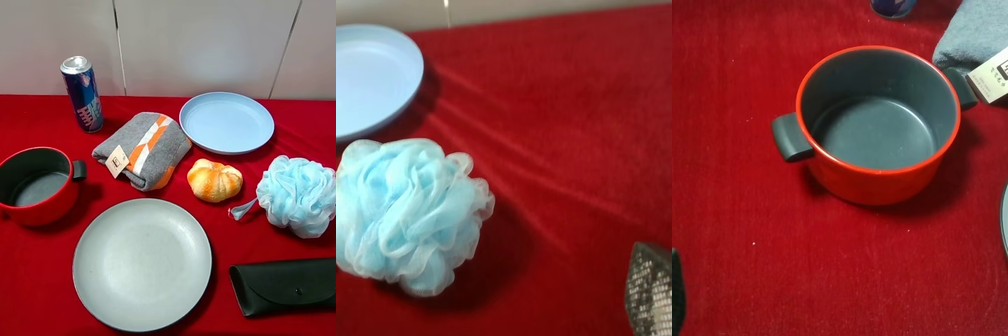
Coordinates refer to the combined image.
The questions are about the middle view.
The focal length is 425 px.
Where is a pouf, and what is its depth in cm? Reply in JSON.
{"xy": [404, 213], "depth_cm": 33.0}
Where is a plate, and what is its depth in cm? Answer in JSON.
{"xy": [339, 80], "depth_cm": 58.9}
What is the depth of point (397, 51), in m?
0.603
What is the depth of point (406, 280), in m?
0.353
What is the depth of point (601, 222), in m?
0.416
